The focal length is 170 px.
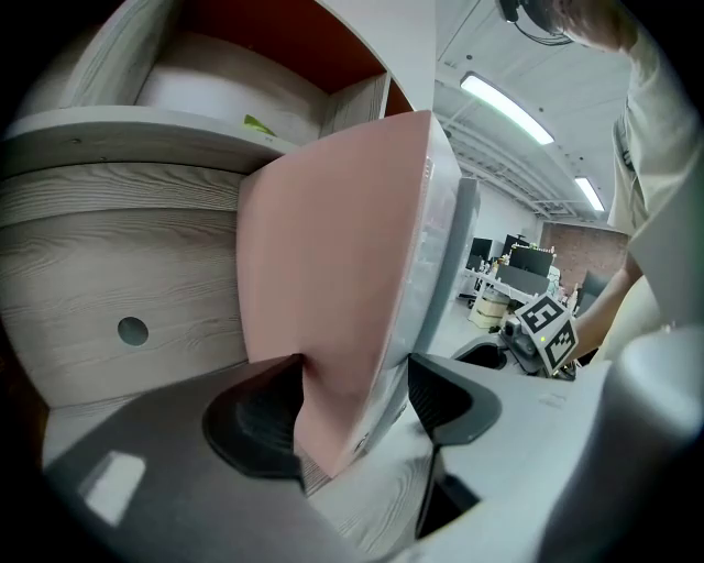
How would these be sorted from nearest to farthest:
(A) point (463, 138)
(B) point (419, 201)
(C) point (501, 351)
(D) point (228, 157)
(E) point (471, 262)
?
(B) point (419, 201) < (D) point (228, 157) < (C) point (501, 351) < (A) point (463, 138) < (E) point (471, 262)

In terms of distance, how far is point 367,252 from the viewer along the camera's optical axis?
2.37 inches

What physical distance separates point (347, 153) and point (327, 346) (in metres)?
0.09

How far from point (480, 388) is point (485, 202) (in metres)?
4.57

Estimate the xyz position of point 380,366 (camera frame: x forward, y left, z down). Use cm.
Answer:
(6.4, -1.1, 3.7)

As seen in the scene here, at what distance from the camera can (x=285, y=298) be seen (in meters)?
0.10

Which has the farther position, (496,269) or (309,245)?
(496,269)

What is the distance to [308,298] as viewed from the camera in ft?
0.28

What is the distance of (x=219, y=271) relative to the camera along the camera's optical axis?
21.0cm

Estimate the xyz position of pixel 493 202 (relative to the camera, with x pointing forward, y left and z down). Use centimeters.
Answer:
(301.9, -327.0, -176.0)

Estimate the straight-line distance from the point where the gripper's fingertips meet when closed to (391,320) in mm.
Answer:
65

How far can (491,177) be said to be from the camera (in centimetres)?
256.4

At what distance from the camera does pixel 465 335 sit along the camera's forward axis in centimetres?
171.8

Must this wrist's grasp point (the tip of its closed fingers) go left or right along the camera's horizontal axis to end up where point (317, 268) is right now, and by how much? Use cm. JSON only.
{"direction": "left", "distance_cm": 2.6}

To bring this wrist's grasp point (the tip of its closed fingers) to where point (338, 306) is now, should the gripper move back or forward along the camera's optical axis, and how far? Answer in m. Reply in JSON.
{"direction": "back", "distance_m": 0.037}

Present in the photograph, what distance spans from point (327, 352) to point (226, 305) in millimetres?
246

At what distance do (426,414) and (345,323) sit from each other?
0.196 feet

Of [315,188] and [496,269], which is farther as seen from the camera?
[496,269]

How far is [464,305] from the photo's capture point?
3035mm

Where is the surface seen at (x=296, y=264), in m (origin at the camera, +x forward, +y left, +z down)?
(0.091, 0.032, -0.008)

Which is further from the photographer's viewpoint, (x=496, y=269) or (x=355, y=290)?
(x=496, y=269)

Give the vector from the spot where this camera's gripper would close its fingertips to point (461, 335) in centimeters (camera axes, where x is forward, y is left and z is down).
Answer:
(159.4, -126.3, 63.5)

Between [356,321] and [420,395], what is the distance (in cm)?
5.1

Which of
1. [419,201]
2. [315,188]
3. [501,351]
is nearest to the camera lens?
[419,201]

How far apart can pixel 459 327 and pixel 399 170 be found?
2.46m

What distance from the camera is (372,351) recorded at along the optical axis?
0.06m

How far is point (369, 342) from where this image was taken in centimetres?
6.4
